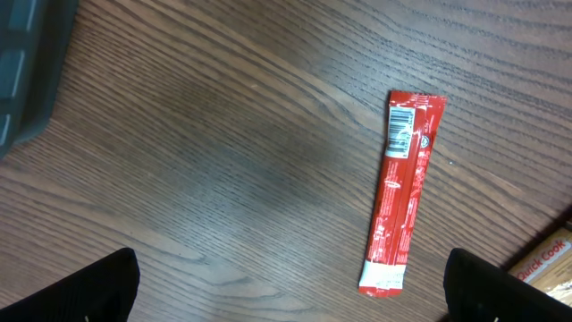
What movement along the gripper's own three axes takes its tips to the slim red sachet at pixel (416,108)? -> Right by 84 mm, up by 21 mm, forward by 113 mm
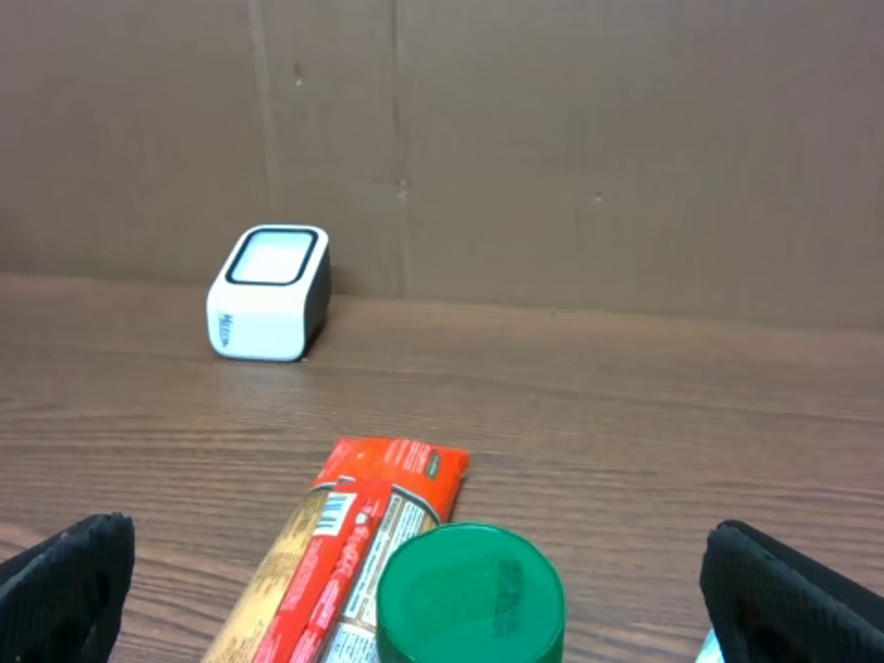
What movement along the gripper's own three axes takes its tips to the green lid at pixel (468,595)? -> Right by 16 mm, down by 94 mm, forward by 74 mm
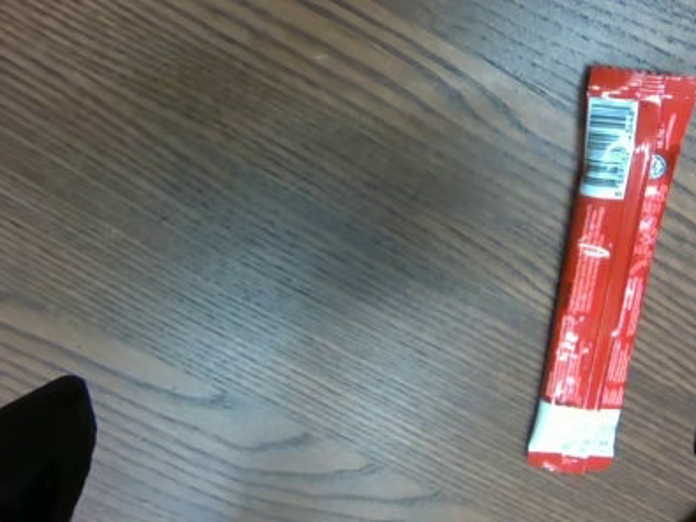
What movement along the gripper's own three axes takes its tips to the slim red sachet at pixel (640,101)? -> Right by 84 mm, up by 21 mm, forward by 113 mm
